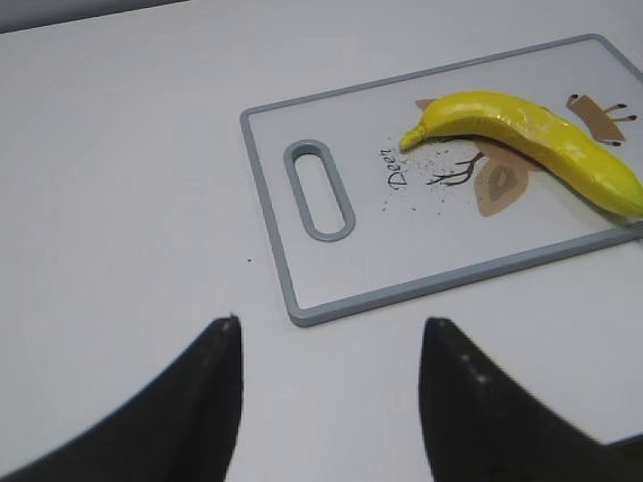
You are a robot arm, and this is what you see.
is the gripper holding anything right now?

No, it's empty.

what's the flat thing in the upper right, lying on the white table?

It's a cutting board with a grey rim and a handle slot.

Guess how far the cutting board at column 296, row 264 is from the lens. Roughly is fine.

The depth is 40 centimeters.

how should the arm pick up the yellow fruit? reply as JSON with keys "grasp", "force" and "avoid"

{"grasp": "close the fingers across the middle of the banana, from above", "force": "gentle", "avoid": "squeezing hard or pulling by the tip"}

